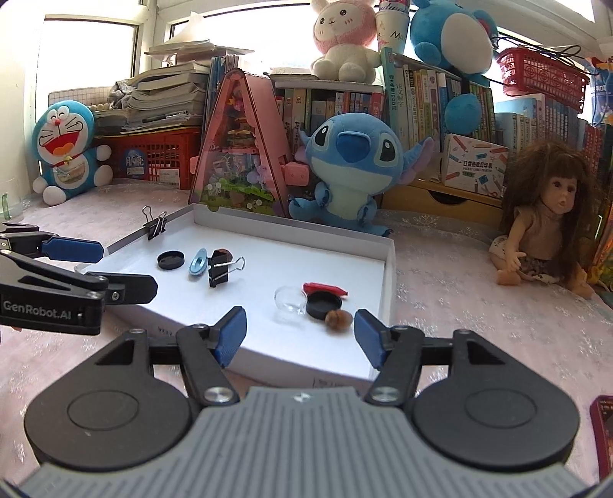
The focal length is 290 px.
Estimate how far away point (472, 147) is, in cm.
42.0
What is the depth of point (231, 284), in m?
0.293
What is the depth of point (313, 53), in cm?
57.7
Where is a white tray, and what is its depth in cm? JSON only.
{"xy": [303, 258], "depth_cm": 35.4}
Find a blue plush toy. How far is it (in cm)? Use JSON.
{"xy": [358, 159], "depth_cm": 37.5}
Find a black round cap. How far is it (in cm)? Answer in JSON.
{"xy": [322, 301], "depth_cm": 26.6}
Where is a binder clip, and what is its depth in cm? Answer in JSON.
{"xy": [156, 225], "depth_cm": 34.0}
